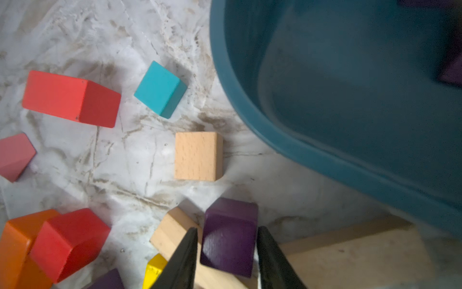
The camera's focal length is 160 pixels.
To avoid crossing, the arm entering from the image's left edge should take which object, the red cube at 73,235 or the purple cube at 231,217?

the red cube

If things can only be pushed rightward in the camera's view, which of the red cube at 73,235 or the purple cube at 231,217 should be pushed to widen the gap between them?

the purple cube

